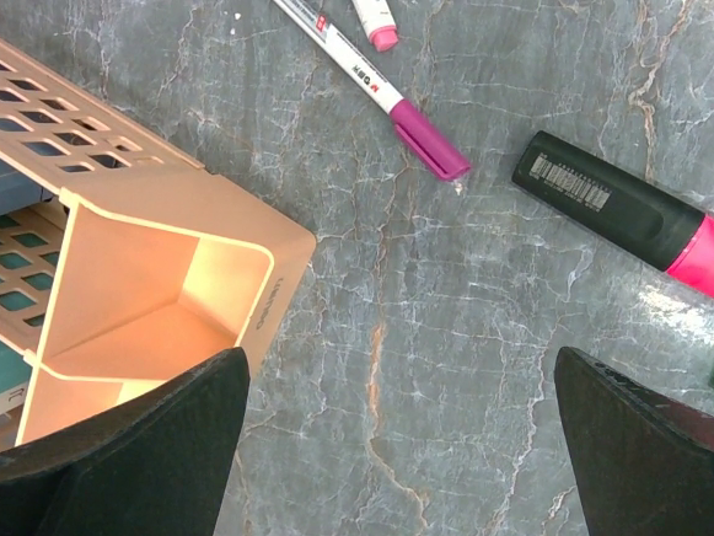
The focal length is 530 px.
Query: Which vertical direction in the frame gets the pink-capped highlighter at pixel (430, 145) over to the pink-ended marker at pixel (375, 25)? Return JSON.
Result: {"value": "up"}
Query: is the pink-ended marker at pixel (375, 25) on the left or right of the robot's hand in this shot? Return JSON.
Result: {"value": "left"}
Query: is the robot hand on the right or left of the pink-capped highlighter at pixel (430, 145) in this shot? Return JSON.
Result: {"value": "left"}
